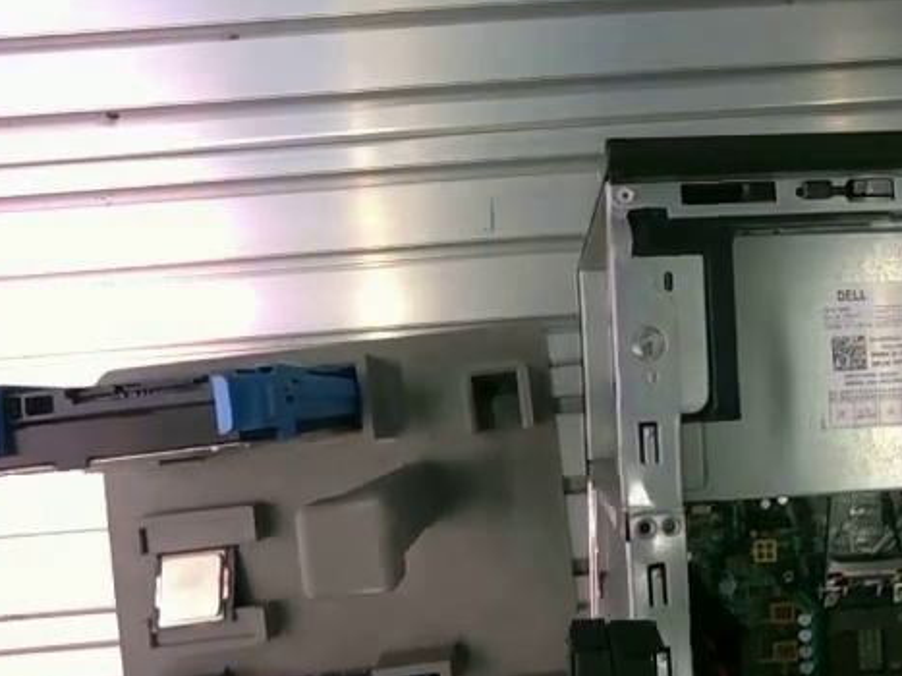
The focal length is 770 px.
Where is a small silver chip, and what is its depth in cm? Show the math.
Pixel: (192, 578)
Endpoints: (188, 552), (196, 625)
Apparent size = √((196 − 188)² + (625 − 552)²) = 73 px
Real size ≈ 3.3 cm
Distance = focal length × real size / apparent size = 770 × 3.3 / 73 = 34.8 cm
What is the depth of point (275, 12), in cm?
38.6
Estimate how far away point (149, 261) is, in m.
0.379
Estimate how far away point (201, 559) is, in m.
0.357
